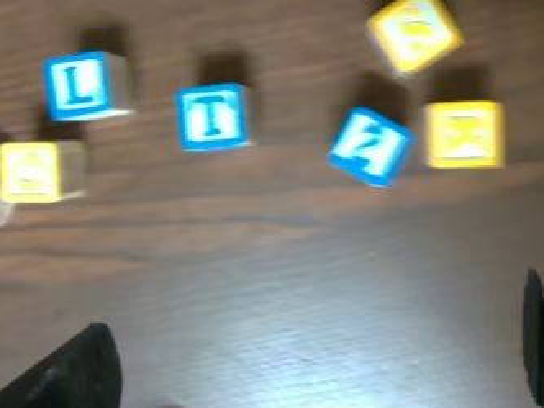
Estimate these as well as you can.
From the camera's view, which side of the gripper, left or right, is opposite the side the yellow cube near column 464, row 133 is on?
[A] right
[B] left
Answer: B
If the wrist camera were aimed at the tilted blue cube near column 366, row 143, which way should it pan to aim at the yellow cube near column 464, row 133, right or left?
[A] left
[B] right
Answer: B
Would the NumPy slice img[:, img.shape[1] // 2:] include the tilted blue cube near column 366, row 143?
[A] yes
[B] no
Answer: A
